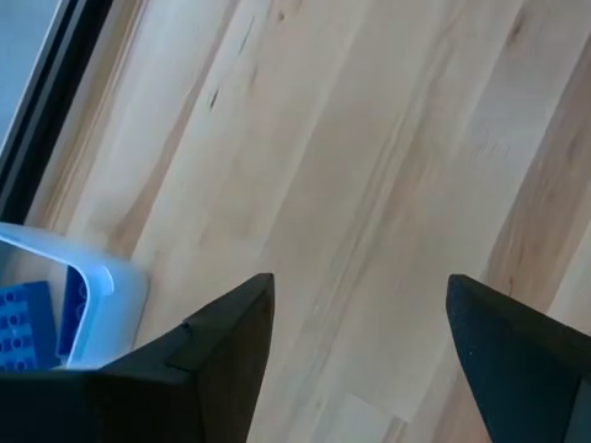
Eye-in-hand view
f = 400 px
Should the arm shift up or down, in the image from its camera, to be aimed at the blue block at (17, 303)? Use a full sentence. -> In the wrist camera frame, the gripper points at the blue block at (17, 303) by going down.
